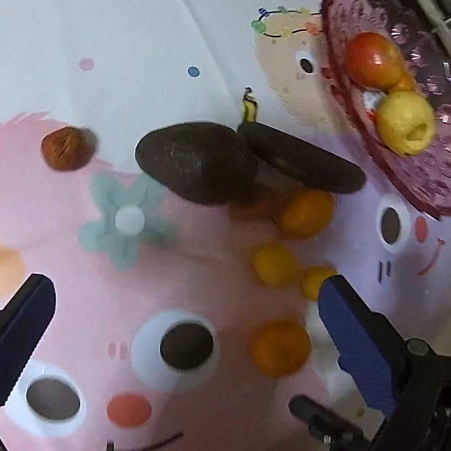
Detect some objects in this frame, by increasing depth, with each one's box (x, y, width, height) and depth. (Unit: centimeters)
- dark brown avocado: [135, 122, 123, 83]; 19.7 cm
- brown shriveled fruit: [41, 127, 52, 44]; 20.0 cm
- orange fruit: [249, 320, 62, 58]; 20.2 cm
- dark brown avocado: [238, 121, 128, 73]; 22.0 cm
- orange fruit: [279, 189, 55, 50]; 22.2 cm
- orange fruit: [251, 242, 48, 47]; 22.2 cm
- orange fruit: [301, 265, 36, 37]; 23.6 cm
- yellow pear: [376, 91, 60, 65]; 25.3 cm
- red apple: [346, 32, 59, 59]; 26.3 cm
- orange fruit: [388, 71, 27, 22]; 29.4 cm

